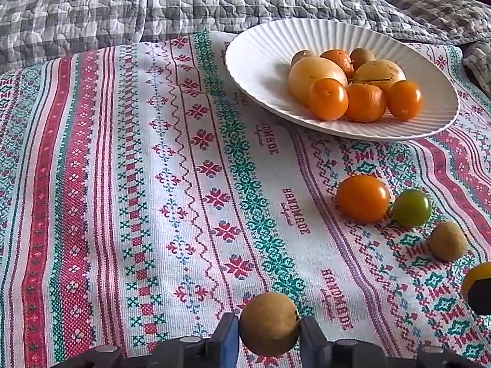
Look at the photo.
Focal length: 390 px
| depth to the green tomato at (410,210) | 24.8 cm |
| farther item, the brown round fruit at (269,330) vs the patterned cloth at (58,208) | The patterned cloth |
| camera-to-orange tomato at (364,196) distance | 24.4 cm |
